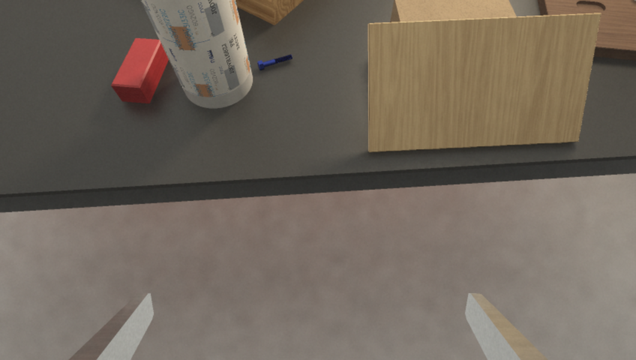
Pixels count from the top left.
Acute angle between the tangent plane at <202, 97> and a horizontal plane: 89 degrees
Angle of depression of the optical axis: 61 degrees
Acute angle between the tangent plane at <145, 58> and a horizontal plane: 0 degrees
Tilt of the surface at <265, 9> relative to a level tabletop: 90 degrees
